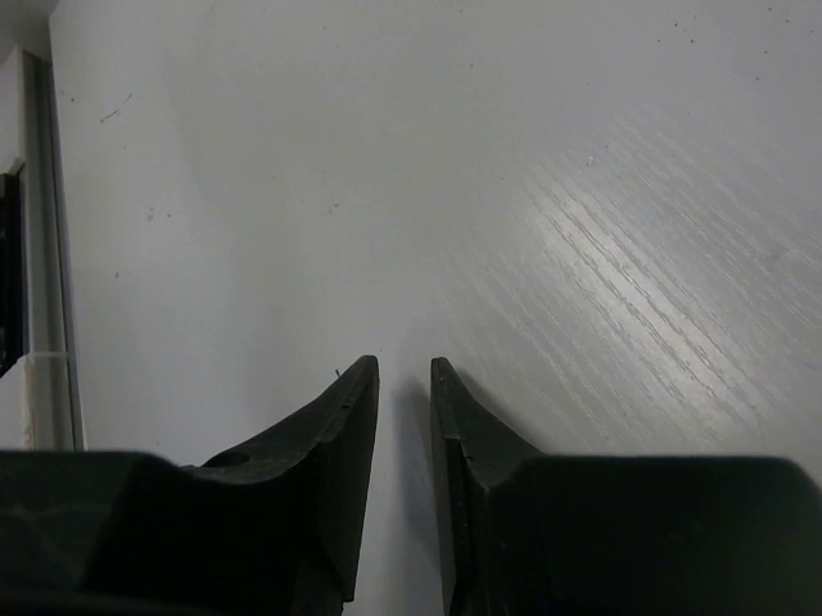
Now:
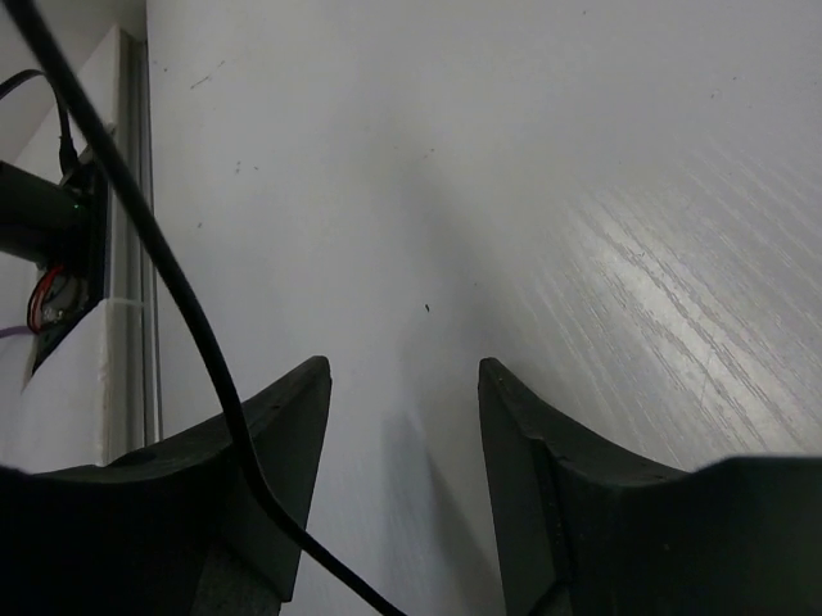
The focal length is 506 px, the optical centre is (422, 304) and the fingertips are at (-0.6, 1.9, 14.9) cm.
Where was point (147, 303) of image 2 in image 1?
[71, 353]
